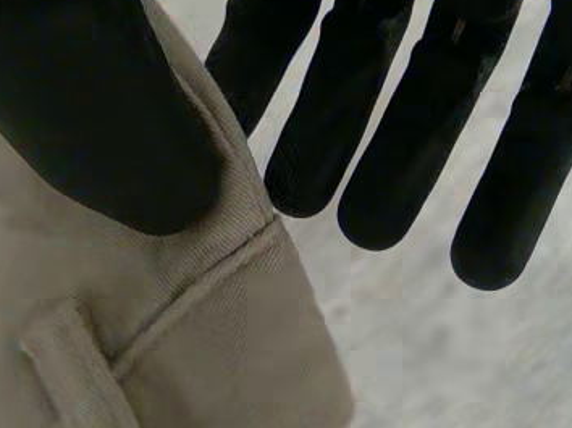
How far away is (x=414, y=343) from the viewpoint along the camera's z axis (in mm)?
574

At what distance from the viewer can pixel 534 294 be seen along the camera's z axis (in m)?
0.550

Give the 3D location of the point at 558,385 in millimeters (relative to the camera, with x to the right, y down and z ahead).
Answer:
(235, 148, 535)

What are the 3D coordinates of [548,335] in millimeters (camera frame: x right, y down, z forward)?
(228, 106, 543)

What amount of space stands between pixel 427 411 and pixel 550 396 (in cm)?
10.6

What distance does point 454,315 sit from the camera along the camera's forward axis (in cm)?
56.7

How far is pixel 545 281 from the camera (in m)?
0.548

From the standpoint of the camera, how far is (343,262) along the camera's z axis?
603 mm

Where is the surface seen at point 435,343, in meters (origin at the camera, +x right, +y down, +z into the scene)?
(0.136, 0.118, 0.569)

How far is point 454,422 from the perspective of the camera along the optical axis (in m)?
0.556

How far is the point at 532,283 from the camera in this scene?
0.551m

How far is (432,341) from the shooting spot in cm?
57.0

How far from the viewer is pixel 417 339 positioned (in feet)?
1.883
